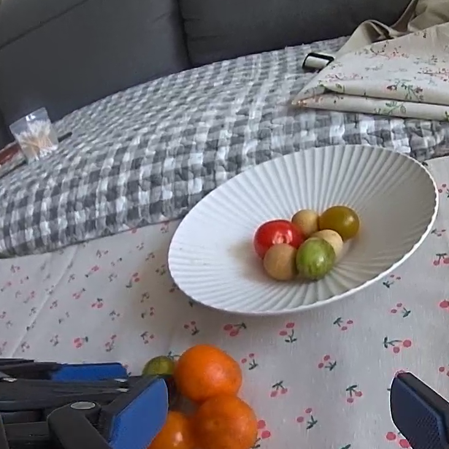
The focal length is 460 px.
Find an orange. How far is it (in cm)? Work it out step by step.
Position in the image: (208, 372)
Opposite edges: (175, 381), (238, 364)
Span in pixels = sqrt((238 - 175)^2 + (381 - 364)^2) = 65 px
True span ≈ 4.1 cm
Distance from the camera = focal length * true span / span in pixels = 460 * 4.1 / 65 = 29.0 cm
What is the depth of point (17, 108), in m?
1.02
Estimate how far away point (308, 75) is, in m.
0.63
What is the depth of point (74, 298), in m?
0.44
